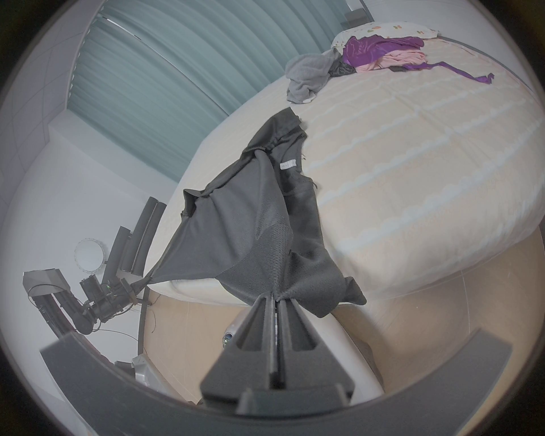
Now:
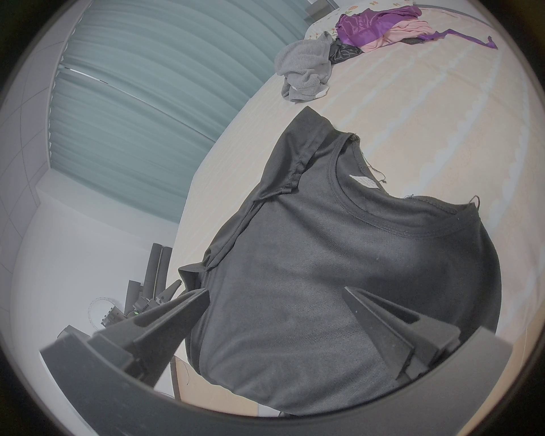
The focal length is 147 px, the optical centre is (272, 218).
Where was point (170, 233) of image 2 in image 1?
[168, 190]
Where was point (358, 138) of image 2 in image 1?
[305, 135]
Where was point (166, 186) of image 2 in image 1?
[174, 146]
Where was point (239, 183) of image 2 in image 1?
[236, 152]
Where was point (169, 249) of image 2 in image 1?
[164, 205]
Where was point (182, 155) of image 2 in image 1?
[196, 120]
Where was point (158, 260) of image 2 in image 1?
[151, 214]
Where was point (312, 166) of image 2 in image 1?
[278, 145]
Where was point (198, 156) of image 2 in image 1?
[210, 124]
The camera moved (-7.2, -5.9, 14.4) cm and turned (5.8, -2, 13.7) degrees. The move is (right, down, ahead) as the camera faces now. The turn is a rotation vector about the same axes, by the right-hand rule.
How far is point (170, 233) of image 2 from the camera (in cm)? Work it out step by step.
Same point in image 1: (168, 190)
Lens distortion: too large to triangulate
Depth by eye: about 213.7 cm
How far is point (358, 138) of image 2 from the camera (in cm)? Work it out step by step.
Same point in image 1: (305, 135)
Lens distortion: too large to triangulate
Depth by eye: about 16.7 cm
